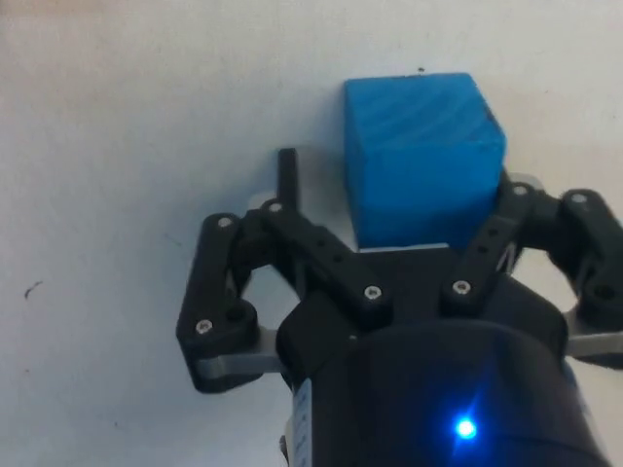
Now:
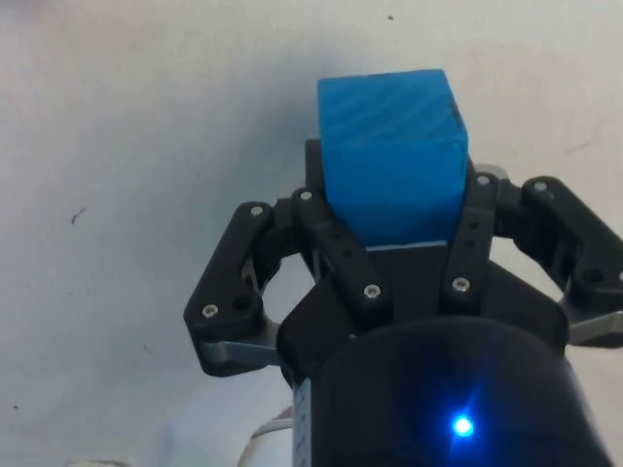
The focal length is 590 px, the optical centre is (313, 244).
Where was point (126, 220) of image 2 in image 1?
[90, 294]
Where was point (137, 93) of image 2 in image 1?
[102, 155]
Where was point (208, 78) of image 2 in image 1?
[191, 138]
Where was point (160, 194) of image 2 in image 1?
[131, 265]
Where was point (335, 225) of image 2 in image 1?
moved
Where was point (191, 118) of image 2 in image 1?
[169, 182]
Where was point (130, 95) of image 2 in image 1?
[93, 157]
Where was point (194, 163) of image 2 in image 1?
[173, 233]
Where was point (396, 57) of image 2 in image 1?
hidden
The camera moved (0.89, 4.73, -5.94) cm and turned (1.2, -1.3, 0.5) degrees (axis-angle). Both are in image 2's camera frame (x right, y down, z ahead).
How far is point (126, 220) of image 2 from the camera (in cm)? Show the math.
In image 1: (90, 294)
Lens distortion: small
With the camera's turn undone = (90, 294) rotated by (-1.2, 1.3, -0.5) degrees = (105, 308)
Parallax in y = 308 − 220 = 88 px
Pixels from centre = 308 − 244 = 64 px
Depth = (focal length × move down − pixels from centre × move ahead) ÷ parallax = (590 × 4.73 − 64 × (-5.94)) ÷ 88 = (2790.7 − (-380.16)) ÷ 88 = 3170.86 ÷ 88 = 36.0 cm
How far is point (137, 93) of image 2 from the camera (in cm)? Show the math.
In image 1: (102, 155)
Lens distortion: small
With the camera's turn undone = (102, 155) rotated by (-1.2, 1.3, -0.5) degrees = (117, 170)
Parallax in y = 170 − 93 = 77 px
Pixels from centre = 170 − 244 = -74 px
Depth = (focal length × move down − pixels from centre × move ahead) ÷ parallax = (590 × 4.73 − (-74) × (-5.94)) ÷ 77 = (2790.7 − 439.56) ÷ 77 = 2351.14 ÷ 77 = 30.5 cm
